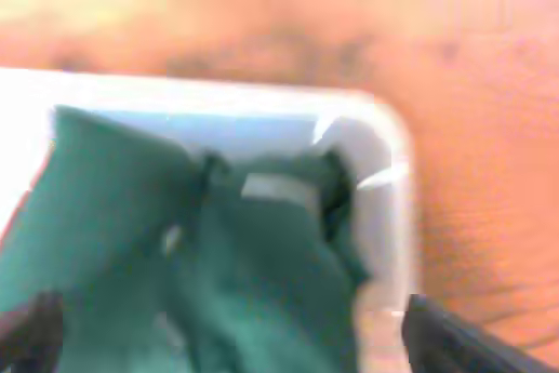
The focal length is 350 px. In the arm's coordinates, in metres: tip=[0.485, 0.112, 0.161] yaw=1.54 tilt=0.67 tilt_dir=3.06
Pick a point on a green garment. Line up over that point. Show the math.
Green garment: pixel (213, 249)
Where the gripper would land: (226, 307)
Error right in the image ≈ -0.006 m
Error up in the image ≈ 0.024 m
Image right, in the arm's axes = (cos(yaw), sin(yaw)) = (cos(1.54), sin(1.54)) = (0.031, 1.000)
Image up, in the arm's axes = (-sin(yaw), cos(yaw)) = (-1.000, 0.031)
Move = error right · image right + error up · image up = -0.006 · (0.031, 1.000) + 0.024 · (-1.000, 0.031) = (-0.024, -0.005) m
Goal = tip + move = (0.485, 0.112) + (-0.024, -0.005) = (0.461, 0.107) m
Length of the move = √((-0.024)² + (-0.005)²) = 0.025 m
Lined up before moving (within 0.02 m)? 0.025 ≥ 0.02, so no
